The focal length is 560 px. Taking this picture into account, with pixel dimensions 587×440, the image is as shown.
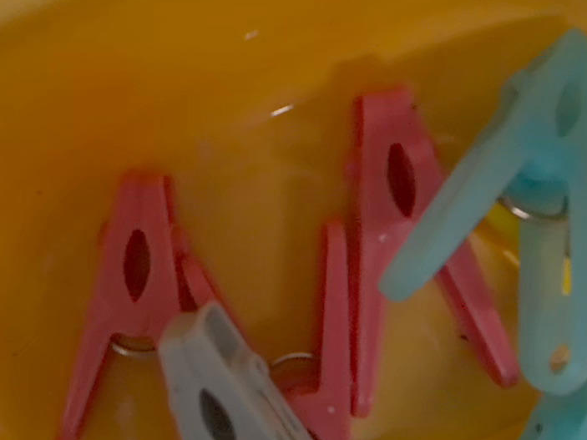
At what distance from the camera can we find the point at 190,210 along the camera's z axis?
0.354 ft

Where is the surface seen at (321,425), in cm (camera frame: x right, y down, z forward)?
(0.5, 3.7, 11.1)

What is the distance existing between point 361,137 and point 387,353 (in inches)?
1.63

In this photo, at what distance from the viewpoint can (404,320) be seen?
4.65 inches

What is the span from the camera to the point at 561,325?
10.7 centimetres

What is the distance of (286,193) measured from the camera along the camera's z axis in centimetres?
11.0

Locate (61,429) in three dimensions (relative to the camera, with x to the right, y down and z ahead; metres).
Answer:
(-0.048, 0.040, 0.109)

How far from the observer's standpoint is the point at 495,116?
0.354ft

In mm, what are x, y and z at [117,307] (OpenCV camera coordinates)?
(-34, 16, 103)

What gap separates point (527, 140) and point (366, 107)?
0.088 ft

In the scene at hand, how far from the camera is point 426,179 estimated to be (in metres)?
0.109

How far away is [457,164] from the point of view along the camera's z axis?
0.373 ft

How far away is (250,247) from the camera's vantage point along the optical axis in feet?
0.365

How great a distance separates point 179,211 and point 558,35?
0.073 metres

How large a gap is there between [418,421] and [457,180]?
0.159 ft

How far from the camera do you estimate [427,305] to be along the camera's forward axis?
0.118 metres

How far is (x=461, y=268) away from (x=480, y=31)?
4.0 cm

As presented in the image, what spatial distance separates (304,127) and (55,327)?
6.2 cm
